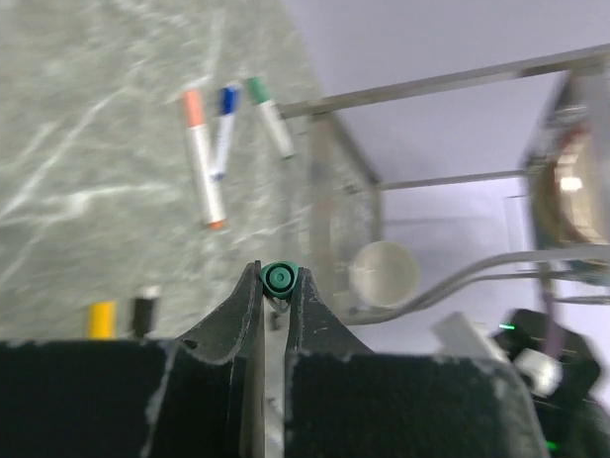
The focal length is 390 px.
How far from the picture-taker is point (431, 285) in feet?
2.869

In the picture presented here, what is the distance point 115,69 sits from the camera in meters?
0.266

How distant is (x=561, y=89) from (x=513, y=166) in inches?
19.40

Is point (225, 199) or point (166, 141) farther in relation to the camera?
point (225, 199)

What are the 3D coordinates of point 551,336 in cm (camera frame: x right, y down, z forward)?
(18.5, 8.1, 28.9)

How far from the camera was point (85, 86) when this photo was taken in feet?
0.792

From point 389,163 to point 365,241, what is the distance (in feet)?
0.799

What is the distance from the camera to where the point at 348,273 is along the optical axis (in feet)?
2.369

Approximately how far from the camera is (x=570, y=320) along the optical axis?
74.5cm

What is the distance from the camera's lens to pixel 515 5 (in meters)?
0.568

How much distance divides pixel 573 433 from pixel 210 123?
0.404 metres

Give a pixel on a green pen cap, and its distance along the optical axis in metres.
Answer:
[278,277], 0.127 metres

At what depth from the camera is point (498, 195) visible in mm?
903

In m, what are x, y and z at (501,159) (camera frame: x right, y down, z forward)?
(0.444, -0.156, 0.873)

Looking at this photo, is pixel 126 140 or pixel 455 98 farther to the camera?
pixel 455 98

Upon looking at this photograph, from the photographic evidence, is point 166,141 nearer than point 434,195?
Yes

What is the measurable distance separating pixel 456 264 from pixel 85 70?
813 millimetres

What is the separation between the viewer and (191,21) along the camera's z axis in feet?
1.165
